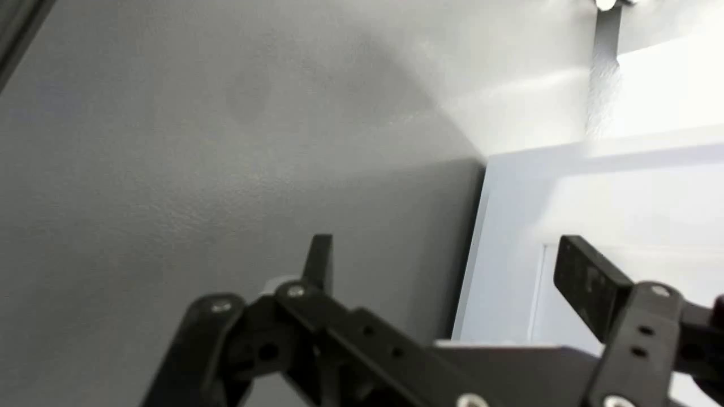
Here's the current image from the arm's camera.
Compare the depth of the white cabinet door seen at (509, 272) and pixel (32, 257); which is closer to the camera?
Pixel (32, 257)
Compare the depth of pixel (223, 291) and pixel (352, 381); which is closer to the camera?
Pixel (352, 381)
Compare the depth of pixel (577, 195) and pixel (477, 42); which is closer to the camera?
Pixel (577, 195)
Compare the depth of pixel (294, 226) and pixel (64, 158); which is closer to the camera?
Pixel (64, 158)
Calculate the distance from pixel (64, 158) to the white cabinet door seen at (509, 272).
30.4 cm
